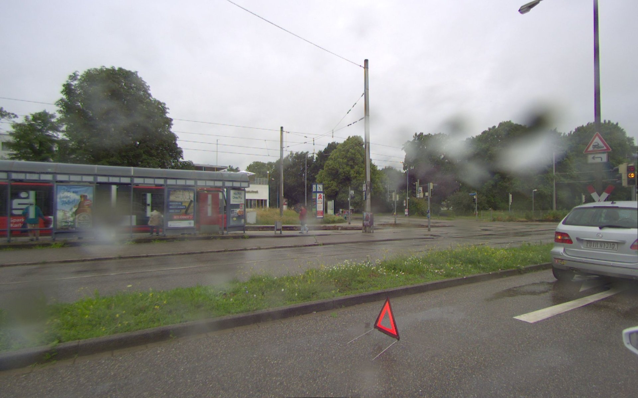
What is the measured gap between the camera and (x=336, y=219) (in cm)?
3310

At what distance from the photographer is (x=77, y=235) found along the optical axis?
13.4 meters

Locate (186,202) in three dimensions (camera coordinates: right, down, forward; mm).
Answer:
(-6299, 29, 15320)

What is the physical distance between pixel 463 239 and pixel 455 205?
153ft

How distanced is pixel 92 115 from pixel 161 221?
34239mm

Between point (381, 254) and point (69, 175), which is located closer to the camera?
point (381, 254)

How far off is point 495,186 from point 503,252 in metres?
59.4

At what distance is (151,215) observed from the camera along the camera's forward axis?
14.8 m

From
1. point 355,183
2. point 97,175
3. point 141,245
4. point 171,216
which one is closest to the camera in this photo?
point 141,245

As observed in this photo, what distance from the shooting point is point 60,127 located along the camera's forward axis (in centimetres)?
4227

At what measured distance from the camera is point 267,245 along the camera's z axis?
13739 millimetres

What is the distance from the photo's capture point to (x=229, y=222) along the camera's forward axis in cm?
1652

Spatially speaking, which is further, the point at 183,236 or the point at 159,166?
the point at 159,166

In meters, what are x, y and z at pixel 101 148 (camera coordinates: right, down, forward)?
(-26.68, -6.19, 39.61)

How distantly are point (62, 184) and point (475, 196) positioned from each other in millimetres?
51045

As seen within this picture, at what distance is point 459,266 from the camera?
714 centimetres

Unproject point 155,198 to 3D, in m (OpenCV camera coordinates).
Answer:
(-7.46, -0.11, 14.69)

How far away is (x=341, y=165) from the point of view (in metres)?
66.7

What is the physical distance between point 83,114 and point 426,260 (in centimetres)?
4564

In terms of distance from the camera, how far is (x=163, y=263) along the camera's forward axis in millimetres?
14610

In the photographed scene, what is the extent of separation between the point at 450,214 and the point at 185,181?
39.5 metres

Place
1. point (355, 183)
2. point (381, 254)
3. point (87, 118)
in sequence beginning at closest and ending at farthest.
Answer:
point (381, 254), point (87, 118), point (355, 183)

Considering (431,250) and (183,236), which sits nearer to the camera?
(431,250)
